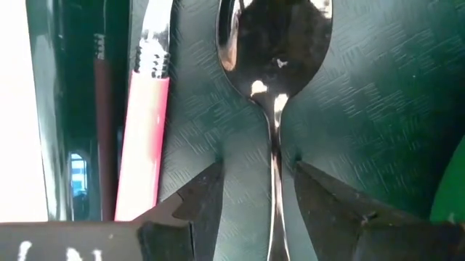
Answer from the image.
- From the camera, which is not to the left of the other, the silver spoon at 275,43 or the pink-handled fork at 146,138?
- the silver spoon
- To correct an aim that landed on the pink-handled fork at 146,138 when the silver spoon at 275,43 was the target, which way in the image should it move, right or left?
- right
